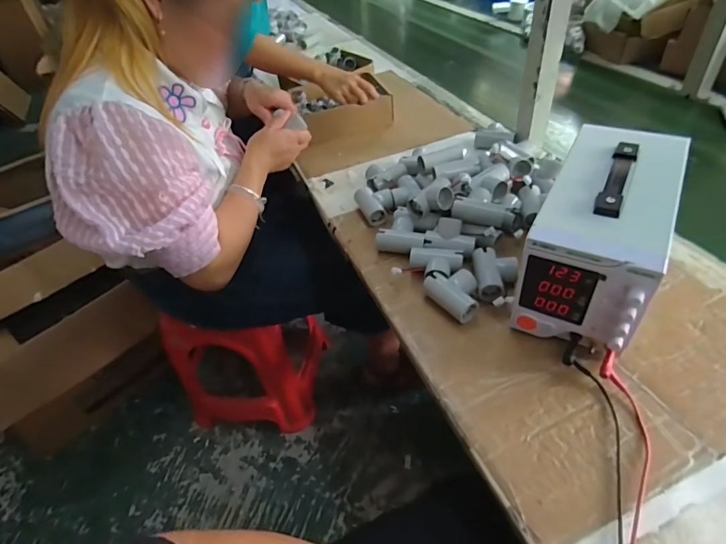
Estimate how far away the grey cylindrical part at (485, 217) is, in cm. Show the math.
Opposite edges: (452, 206), (520, 221)
True size ≈ 10.5 cm
Apparent size = √((520 - 452)² + (221 - 206)²) = 70 px
Focal length ≈ 440 px
Distance = focal length · true size / apparent size = 440 · 10.5 / 70 = 66.0 cm
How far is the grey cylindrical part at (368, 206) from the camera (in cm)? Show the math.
Opposite edges: (358, 189), (381, 223)
True size ≈ 7.2 cm
Apparent size = √((381 - 358)² + (223 - 189)²) = 41 px
Distance = focal length · true size / apparent size = 440 · 7.2 / 41 = 77.3 cm
